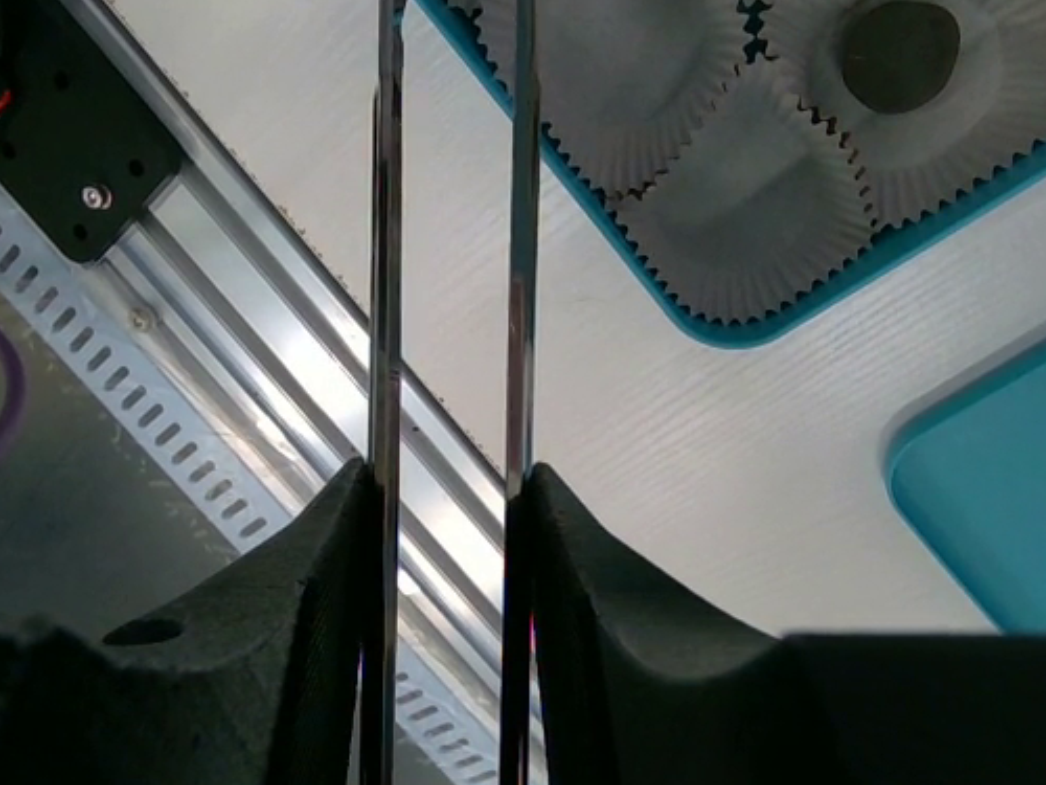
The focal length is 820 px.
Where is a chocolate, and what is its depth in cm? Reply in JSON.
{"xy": [902, 47], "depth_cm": 21.5}
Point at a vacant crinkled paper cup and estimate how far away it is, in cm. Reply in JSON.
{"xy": [641, 36], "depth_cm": 24.3}
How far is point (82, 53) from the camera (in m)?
0.290
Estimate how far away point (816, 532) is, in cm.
29.7
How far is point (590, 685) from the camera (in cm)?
6.6
